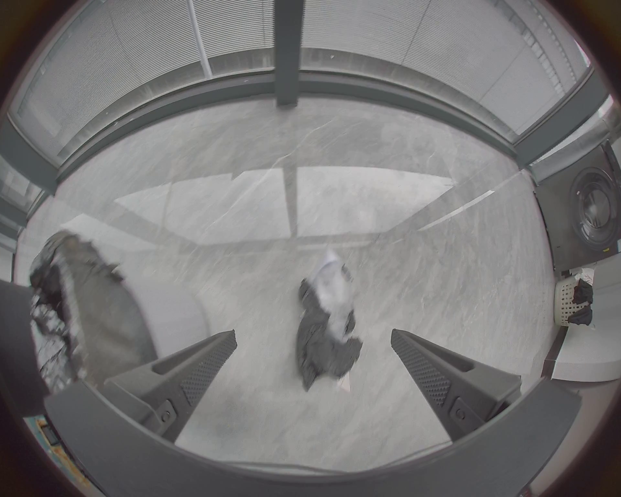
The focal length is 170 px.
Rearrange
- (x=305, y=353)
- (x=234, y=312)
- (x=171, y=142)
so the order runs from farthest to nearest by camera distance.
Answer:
1. (x=171, y=142)
2. (x=234, y=312)
3. (x=305, y=353)

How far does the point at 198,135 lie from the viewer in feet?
1.176

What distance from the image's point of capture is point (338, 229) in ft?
1.102

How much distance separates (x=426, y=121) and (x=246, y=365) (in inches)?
36.50

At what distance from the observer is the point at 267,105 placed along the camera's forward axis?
0.403m

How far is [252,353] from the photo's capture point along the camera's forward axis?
0.261 meters

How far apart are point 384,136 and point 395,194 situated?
0.689ft

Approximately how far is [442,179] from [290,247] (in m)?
0.487

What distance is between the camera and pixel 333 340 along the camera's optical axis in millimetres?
215

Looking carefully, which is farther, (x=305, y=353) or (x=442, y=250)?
(x=442, y=250)

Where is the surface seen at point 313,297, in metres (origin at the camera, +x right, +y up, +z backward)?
(0.005, -0.070, -0.242)

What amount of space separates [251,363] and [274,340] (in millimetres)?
64

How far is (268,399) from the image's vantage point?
0.774ft

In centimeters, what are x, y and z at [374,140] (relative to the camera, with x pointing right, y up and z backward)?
(18.0, 30.8, -40.5)

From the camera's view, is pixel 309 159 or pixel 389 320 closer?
pixel 389 320

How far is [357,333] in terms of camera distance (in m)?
0.287

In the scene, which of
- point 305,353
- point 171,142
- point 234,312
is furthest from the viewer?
point 171,142

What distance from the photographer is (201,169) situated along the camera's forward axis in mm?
337

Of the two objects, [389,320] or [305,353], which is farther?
[389,320]

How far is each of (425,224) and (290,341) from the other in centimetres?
39.6

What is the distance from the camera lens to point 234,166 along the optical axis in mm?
342

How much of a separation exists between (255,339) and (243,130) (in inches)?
19.59

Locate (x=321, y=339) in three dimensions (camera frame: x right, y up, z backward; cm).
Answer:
(1.6, -12.3, -21.3)
